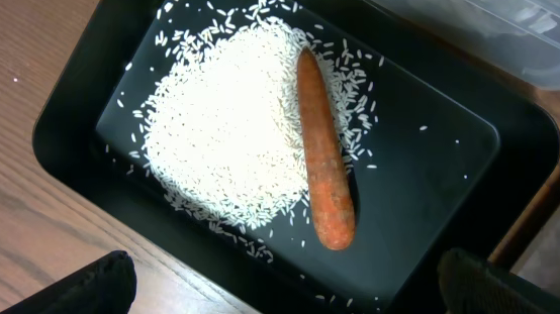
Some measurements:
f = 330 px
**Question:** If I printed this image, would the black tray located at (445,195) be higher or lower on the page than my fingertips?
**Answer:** higher

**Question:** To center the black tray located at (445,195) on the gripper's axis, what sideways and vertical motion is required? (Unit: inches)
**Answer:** right 4.3 inches, down 2.1 inches

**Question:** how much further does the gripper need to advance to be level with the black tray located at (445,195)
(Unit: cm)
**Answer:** ~11.5 centimetres

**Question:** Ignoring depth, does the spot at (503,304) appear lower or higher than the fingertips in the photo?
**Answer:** lower

